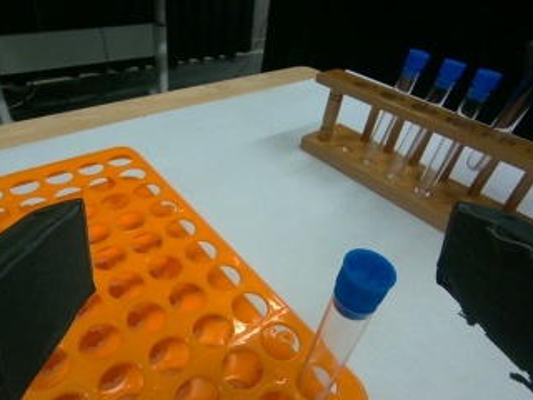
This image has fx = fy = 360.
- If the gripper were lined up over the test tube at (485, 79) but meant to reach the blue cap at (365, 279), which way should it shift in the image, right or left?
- Left
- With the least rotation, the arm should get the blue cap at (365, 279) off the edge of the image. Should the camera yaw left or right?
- Left
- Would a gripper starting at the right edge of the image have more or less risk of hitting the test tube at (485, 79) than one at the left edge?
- More
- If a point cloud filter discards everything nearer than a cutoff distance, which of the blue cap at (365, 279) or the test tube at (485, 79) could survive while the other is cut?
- The test tube
